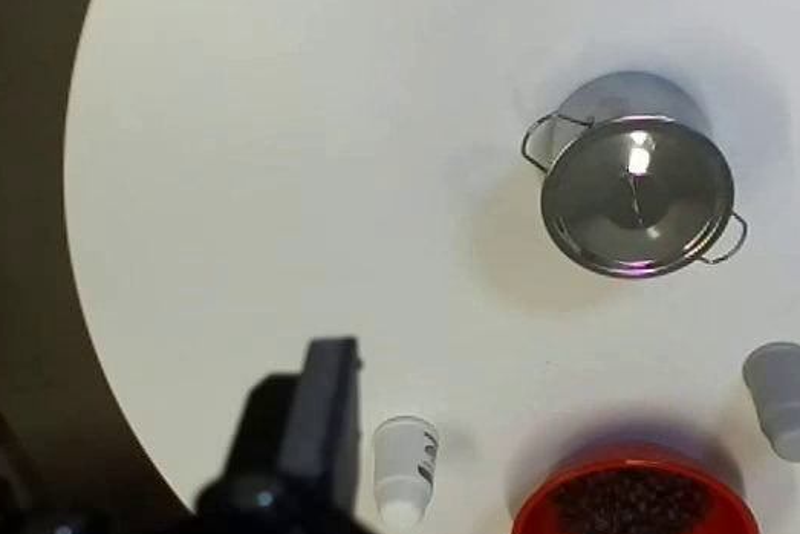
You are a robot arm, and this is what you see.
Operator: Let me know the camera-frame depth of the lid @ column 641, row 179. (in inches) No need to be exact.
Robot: 23
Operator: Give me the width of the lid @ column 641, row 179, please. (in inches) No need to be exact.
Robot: 4
